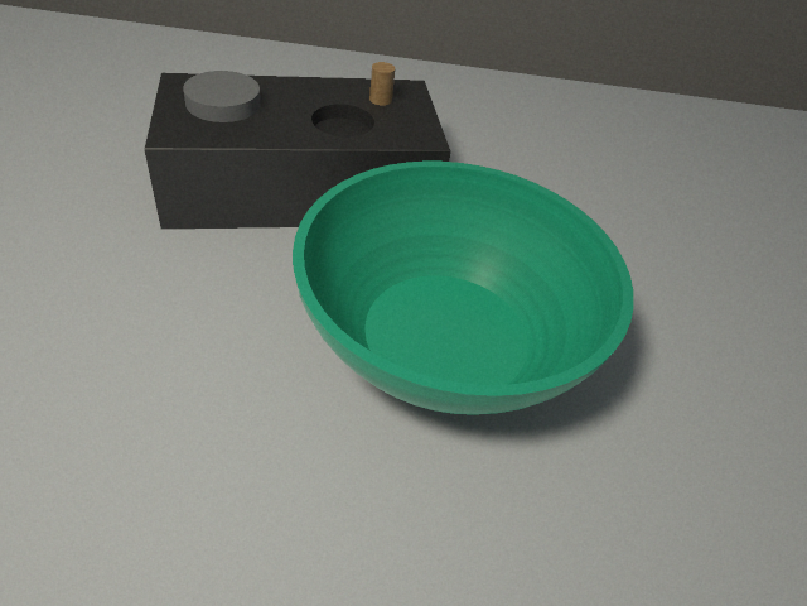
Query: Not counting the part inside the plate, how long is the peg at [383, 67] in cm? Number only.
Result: 1.7
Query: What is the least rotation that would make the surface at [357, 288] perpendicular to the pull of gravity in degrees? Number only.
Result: 49
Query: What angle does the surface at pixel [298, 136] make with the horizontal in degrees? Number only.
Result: 0
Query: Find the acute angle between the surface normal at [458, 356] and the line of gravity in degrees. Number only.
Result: 0
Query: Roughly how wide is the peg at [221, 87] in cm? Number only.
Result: 3.4
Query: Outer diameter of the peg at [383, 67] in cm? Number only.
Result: 1.1
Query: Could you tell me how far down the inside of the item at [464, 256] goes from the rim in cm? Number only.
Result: 4.2
